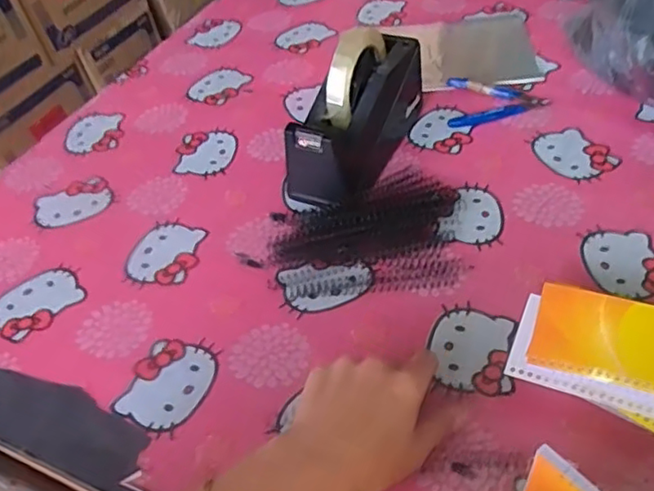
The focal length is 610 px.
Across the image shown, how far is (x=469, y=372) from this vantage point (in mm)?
484

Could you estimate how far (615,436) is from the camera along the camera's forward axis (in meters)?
0.432

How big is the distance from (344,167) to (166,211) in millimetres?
208

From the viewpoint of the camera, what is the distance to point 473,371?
0.484 m

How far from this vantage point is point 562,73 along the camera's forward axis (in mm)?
756

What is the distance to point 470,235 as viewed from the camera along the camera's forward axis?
585 mm

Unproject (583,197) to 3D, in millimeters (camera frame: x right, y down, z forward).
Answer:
(258, -49, 601)

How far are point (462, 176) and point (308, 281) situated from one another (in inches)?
8.18

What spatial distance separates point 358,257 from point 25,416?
30.9 cm

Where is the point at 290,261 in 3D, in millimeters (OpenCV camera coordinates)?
(-34, 15, 587)

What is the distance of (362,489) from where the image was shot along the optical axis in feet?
1.247

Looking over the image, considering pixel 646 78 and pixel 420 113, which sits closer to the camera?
pixel 646 78

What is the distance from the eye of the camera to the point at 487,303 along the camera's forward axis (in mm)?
526

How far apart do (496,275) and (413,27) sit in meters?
0.495

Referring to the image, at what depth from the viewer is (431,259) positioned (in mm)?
571

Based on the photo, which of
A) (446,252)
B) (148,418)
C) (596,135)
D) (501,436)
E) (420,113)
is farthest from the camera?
(420,113)

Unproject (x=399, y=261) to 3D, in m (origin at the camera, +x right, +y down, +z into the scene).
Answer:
(0.069, 0.015, 0.573)

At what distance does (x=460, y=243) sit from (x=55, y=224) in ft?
1.423

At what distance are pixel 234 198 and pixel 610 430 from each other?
433 mm

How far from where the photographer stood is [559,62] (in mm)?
774

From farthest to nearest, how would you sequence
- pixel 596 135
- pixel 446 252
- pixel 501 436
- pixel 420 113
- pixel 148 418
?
pixel 420 113, pixel 596 135, pixel 446 252, pixel 148 418, pixel 501 436

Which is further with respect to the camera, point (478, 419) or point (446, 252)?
point (446, 252)

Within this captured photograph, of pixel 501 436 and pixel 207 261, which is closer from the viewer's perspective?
pixel 501 436
